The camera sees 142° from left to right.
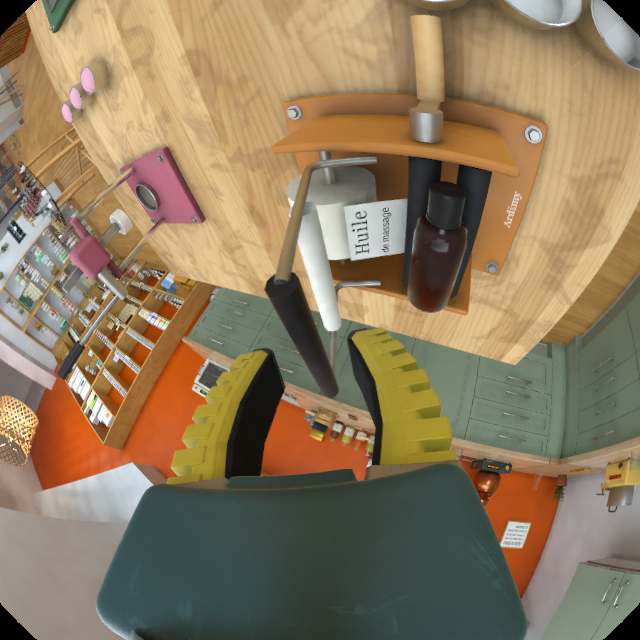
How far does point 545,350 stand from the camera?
1.421 meters

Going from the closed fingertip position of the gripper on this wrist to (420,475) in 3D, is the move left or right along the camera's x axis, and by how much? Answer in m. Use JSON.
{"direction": "right", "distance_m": 0.022}

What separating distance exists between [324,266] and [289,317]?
0.232 feet

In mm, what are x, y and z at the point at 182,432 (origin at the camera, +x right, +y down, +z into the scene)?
(-1362, 1115, 2134)

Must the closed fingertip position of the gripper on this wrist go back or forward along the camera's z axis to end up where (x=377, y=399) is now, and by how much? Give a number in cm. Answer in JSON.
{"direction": "back", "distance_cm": 5.5}

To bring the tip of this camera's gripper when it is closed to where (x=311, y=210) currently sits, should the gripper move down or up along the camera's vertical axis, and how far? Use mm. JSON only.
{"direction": "up", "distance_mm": 84}

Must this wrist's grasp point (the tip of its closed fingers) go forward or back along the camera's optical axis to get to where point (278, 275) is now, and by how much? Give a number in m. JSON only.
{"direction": "back", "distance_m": 0.043}

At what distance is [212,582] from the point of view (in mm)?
24

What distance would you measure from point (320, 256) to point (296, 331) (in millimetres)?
62

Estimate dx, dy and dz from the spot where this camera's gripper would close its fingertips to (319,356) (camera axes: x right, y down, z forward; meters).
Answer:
(0.003, -0.005, 0.000)

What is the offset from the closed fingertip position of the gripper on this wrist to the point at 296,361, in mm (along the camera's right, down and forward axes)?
(-155, 255, 1578)

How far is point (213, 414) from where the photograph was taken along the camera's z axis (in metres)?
0.088

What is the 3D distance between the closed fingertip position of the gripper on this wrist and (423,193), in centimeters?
13.9

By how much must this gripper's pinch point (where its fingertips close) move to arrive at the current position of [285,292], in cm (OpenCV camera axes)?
(-1.0, -3.5, -4.4)

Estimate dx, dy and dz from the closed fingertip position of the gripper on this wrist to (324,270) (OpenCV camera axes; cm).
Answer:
(0.6, -5.8, 2.8)

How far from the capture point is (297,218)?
116mm

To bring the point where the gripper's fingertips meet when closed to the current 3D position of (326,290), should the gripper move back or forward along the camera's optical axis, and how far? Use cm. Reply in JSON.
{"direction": "forward", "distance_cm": 4.3}

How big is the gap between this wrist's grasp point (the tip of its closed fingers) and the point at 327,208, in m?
0.122

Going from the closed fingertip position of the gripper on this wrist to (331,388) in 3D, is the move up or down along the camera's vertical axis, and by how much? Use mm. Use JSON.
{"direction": "down", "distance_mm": 24}

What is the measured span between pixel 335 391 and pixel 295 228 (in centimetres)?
12.9
